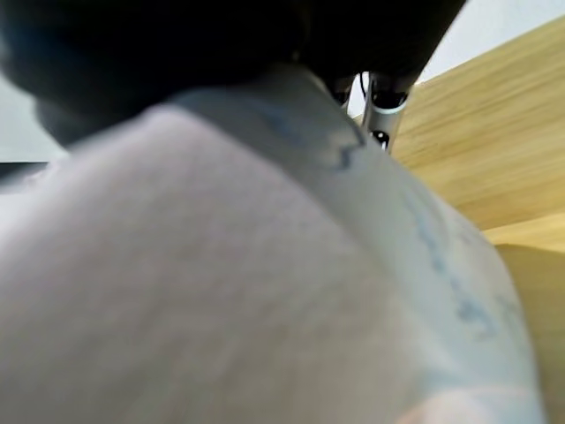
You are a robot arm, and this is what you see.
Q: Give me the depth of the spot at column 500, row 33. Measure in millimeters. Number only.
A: 156
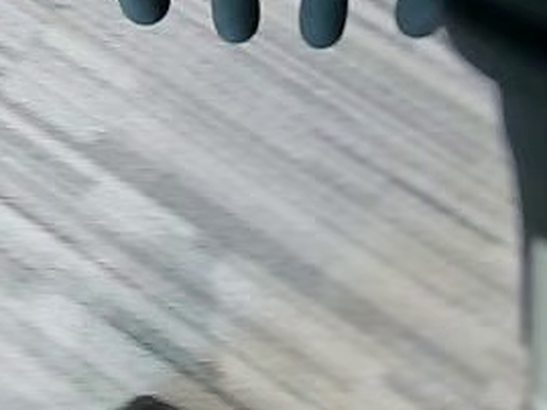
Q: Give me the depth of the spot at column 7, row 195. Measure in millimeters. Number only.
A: 563
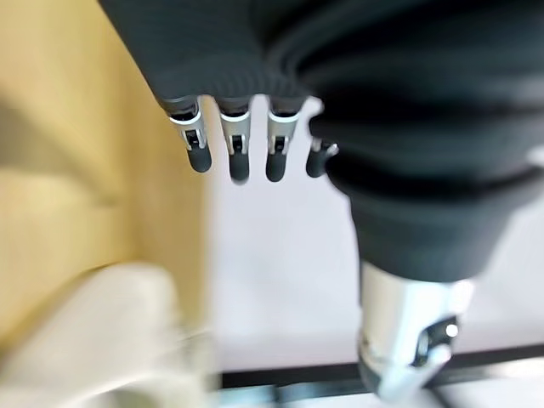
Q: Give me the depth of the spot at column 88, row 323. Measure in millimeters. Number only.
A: 161
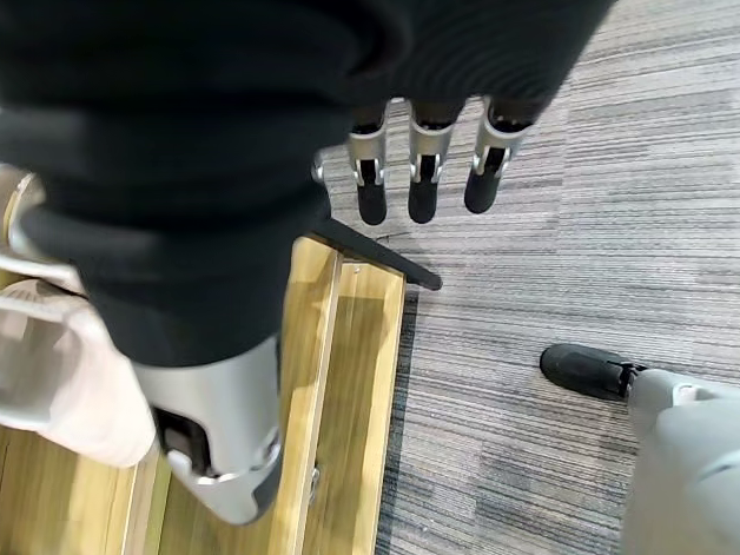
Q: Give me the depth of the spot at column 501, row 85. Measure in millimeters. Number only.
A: 68
